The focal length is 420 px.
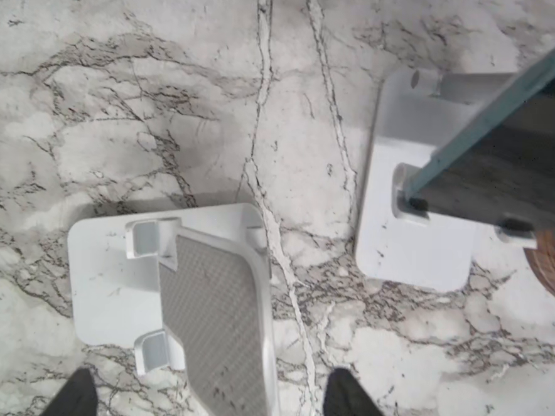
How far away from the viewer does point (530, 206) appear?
201 mm

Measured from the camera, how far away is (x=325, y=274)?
260 millimetres

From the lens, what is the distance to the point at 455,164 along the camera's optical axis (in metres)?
0.176

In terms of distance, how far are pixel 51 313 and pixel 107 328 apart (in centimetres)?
3.3

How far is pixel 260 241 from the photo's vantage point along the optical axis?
0.251 m

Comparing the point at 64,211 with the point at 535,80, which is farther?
the point at 64,211

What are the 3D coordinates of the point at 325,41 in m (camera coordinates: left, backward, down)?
(-0.027, -0.244, -0.092)

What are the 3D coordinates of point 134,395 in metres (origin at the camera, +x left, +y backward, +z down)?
(0.085, -0.246, 0.100)

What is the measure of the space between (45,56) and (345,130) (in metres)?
0.178

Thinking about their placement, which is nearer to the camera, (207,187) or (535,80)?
(535,80)

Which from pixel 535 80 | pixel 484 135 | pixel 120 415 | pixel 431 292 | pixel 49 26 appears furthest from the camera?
pixel 431 292

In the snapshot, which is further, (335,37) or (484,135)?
(335,37)

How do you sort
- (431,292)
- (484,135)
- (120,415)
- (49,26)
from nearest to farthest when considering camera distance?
(484,135) → (49,26) → (120,415) → (431,292)

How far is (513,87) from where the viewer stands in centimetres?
14.7

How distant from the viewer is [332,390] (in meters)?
0.098

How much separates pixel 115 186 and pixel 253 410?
0.470ft

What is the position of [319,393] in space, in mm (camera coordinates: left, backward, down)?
(-21, -267, 99)

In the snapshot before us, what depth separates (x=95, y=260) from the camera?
8.83 inches

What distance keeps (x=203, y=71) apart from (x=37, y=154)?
4.14 inches

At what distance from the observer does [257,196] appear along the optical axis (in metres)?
0.247

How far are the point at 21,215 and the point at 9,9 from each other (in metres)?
0.111

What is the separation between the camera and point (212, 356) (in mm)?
159

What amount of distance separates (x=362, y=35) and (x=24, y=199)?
0.215 metres
